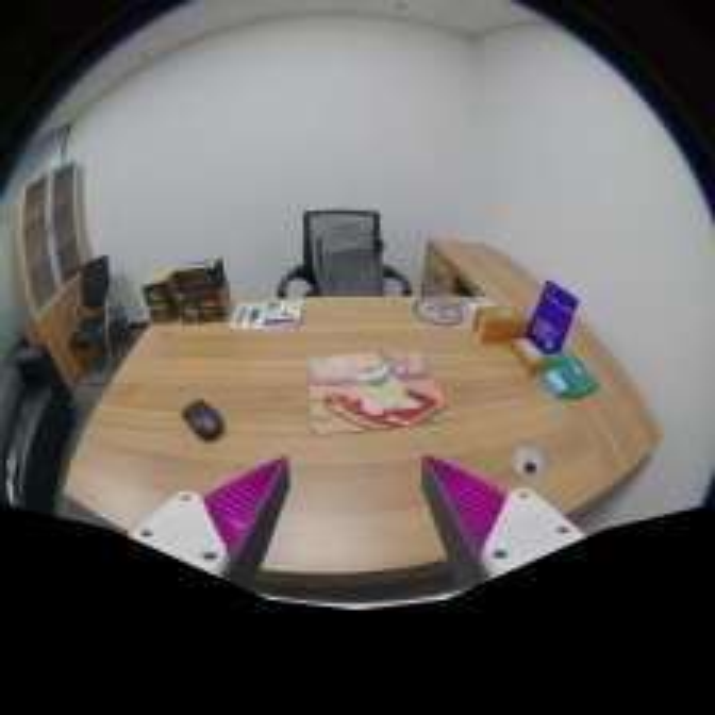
Q: Depth of the small dark mouse from the viewer?
a: 0.118 m
b: 0.226 m
c: 0.432 m
d: 0.827 m
A: c
Q: How far does the printed mat extend at its longest?
a: 0.512 m
b: 0.266 m
A: b
Q: Is the wooden table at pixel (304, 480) or the printed mat the nearer one?
a: the printed mat
b: the wooden table
A: b
Q: Camera distance of the black office chair?
a: 1.895 m
b: 1.321 m
c: 0.921 m
A: b
Q: please estimate depth for the purple upright sign
a: 0.621 m
b: 1.237 m
c: 0.156 m
d: 0.312 m
A: a
